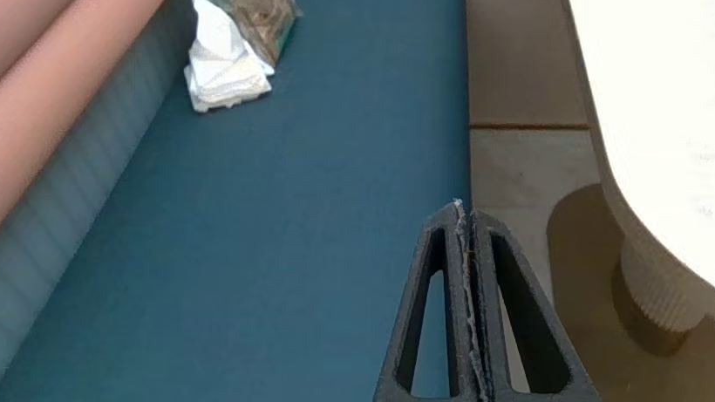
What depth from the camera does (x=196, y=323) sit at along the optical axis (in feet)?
2.365

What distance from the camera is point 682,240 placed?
320 mm

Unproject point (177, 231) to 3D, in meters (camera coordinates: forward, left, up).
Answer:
(0.845, 0.258, -0.045)

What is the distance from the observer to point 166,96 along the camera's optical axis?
1.106 metres

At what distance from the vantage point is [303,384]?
63.6 centimetres

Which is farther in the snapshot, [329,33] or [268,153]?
[329,33]

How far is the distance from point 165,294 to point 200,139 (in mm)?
330

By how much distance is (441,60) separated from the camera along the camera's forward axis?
1.110 metres

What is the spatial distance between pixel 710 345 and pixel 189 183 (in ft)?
3.586

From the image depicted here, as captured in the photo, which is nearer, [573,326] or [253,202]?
[253,202]

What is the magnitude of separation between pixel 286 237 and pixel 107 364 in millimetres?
274

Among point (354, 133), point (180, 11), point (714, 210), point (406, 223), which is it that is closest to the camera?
point (714, 210)

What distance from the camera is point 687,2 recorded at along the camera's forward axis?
526 mm

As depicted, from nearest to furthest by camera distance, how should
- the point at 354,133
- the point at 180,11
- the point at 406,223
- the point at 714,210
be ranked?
the point at 714,210 < the point at 406,223 < the point at 354,133 < the point at 180,11

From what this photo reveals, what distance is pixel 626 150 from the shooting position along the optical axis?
0.383 meters

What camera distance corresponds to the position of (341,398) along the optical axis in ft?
2.026

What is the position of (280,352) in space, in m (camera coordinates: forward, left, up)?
(0.672, 0.090, -0.179)

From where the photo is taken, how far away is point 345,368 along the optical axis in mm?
646

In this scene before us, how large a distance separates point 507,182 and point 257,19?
2.616 feet

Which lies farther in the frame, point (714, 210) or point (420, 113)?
point (420, 113)

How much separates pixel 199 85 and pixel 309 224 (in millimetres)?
387

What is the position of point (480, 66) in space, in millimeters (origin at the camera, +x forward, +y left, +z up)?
(1630, -352, 383)

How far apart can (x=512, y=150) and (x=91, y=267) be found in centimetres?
119.2
